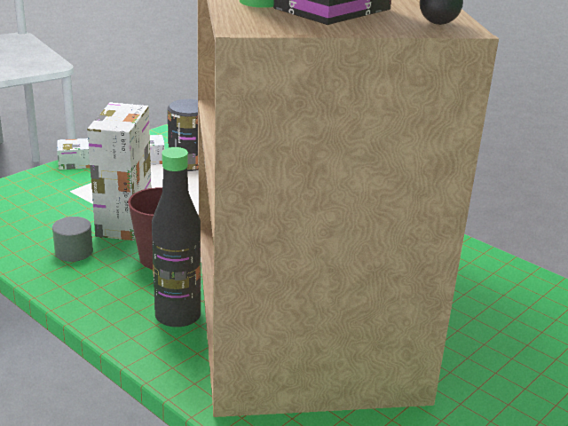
From the box near column 118, row 166, how far is the bottle near column 176, row 246? Give it in cm.
Answer:
Roughly 23.6 cm
From the cylinder near column 73, row 239, how far is the surface at column 228, row 418? Give it in cm.
Answer:
Roughly 39.0 cm
From the surface at column 196, row 116, how far is the surface at column 404, row 67? Give it in cm.
Answer:
Roughly 70.7 cm
From the surface at column 354, row 319, how far is the surface at column 333, row 195? Give it in cm.
Answer:
Roughly 15.2 cm
From the surface at column 96, row 306, how far is the surface at column 412, row 368? Give it in cm.
Answer:
Roughly 42.6 cm
